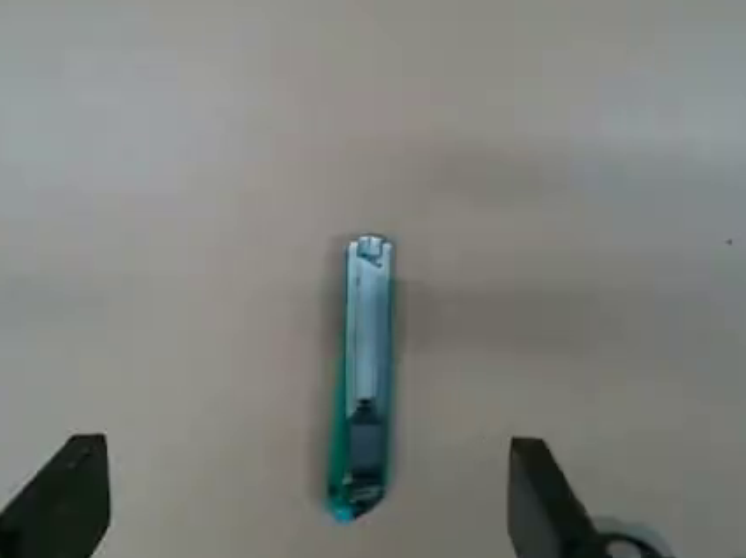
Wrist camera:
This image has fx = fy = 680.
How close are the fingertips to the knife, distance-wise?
233 mm.
